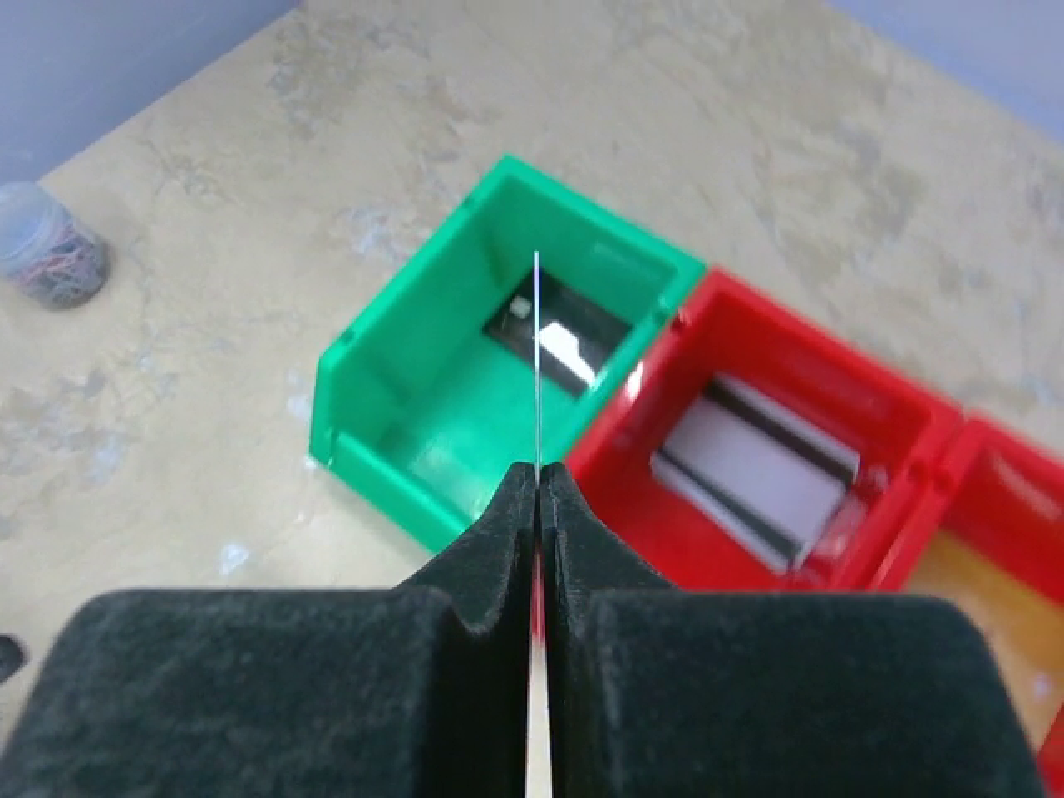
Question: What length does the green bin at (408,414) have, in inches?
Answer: ~7.1 in

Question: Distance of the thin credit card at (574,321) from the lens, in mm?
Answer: ~373 mm

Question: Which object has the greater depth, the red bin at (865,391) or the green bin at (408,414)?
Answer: the green bin

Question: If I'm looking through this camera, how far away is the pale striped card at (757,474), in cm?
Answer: ~32.8 cm

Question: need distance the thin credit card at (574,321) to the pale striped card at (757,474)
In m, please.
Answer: ~0.130 m

